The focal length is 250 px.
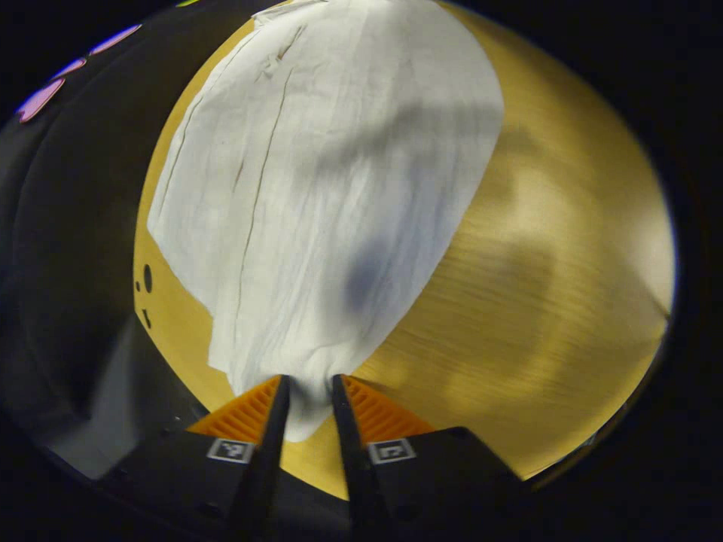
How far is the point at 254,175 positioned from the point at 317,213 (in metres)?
0.07

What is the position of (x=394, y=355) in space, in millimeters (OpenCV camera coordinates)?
(19, 50, 119)

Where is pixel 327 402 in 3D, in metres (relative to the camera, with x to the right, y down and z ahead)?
(-0.017, 0.092, 0.128)

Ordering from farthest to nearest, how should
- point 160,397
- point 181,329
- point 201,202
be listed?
point 160,397 > point 181,329 > point 201,202

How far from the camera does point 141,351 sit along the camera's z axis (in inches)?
13.83

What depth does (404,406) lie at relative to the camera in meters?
0.12

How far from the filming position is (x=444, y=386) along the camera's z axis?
4.25 inches

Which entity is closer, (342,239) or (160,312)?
(342,239)

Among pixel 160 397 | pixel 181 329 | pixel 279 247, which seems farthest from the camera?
pixel 160 397

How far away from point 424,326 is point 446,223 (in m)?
0.06

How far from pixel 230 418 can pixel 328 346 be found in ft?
0.23

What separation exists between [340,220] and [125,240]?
1.636 feet

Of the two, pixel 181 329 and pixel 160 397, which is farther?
pixel 160 397

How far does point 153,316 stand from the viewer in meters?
0.30

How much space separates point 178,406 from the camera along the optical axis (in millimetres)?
378

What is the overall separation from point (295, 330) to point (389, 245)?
7.7 cm

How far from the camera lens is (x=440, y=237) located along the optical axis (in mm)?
105

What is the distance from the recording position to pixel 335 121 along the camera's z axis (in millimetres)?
116

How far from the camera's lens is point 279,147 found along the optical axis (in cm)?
13.6

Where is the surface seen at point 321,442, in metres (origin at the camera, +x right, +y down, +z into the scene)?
(-0.023, 0.151, 0.141)

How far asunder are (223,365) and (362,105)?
24.8 centimetres

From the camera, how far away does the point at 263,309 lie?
0.486ft

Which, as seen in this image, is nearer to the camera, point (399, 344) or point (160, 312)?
point (399, 344)
